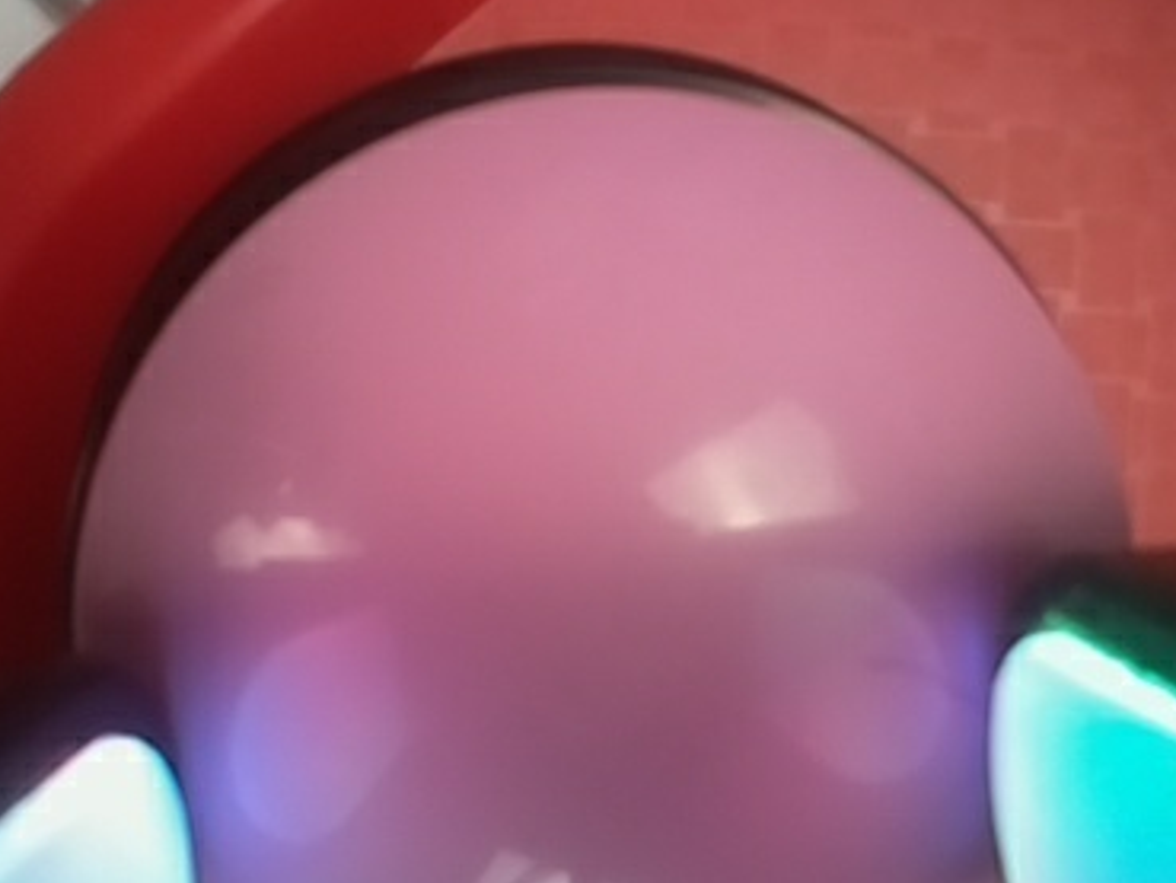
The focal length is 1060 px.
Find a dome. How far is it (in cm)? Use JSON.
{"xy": [610, 524], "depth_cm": 6.5}
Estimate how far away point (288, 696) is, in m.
0.064
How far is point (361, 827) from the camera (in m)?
0.064
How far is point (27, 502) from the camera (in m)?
0.085
